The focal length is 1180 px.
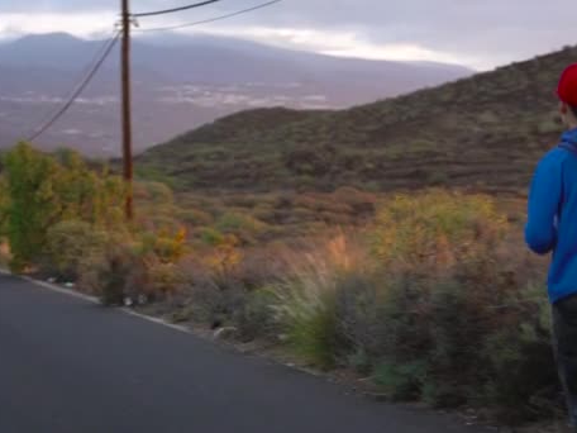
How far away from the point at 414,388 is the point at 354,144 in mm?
67519

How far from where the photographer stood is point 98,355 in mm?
12580

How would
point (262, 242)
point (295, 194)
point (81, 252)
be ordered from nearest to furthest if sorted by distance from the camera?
point (81, 252)
point (262, 242)
point (295, 194)

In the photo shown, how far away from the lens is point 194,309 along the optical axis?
16252mm

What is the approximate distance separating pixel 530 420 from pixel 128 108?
23.4 meters

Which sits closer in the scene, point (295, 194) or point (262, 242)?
point (262, 242)

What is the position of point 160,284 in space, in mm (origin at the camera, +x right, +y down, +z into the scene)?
(-2033, 1072, 18769)

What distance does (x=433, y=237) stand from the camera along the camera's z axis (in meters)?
11.3

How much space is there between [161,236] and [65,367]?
10031mm

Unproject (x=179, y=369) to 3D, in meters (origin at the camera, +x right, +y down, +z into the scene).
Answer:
(-1.06, 1.48, 11.48)

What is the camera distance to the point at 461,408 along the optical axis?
8934 millimetres

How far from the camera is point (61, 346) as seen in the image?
43.9 feet

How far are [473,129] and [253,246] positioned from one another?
38765 millimetres

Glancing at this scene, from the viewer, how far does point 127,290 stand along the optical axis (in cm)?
1911

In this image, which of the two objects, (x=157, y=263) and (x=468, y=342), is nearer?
(x=468, y=342)

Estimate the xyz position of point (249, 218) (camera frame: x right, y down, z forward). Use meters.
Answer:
(-1.35, 0.07, 41.26)

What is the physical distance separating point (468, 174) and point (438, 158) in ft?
20.0

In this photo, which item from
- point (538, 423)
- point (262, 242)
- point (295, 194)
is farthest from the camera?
point (295, 194)

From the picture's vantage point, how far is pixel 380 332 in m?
9.75

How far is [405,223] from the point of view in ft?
39.0

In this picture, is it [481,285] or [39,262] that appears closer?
[481,285]

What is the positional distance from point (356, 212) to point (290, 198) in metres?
7.94

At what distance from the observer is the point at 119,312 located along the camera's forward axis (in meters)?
17.9
